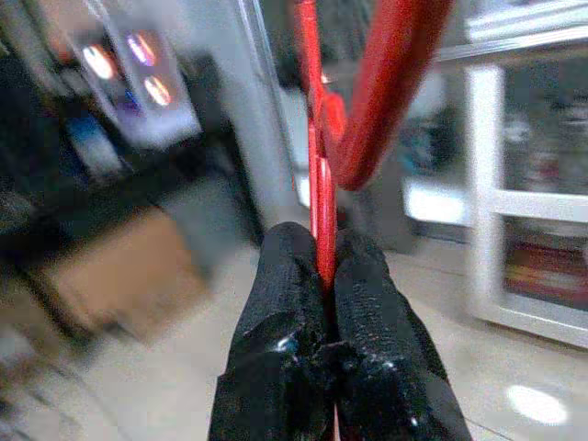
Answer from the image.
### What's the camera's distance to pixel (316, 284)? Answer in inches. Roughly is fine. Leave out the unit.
3

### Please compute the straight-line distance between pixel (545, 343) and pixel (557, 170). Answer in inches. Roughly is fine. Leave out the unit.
18

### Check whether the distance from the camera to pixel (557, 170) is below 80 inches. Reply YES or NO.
YES

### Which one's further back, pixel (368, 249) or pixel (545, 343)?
pixel (545, 343)

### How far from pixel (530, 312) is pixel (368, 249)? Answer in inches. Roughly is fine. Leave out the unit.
43

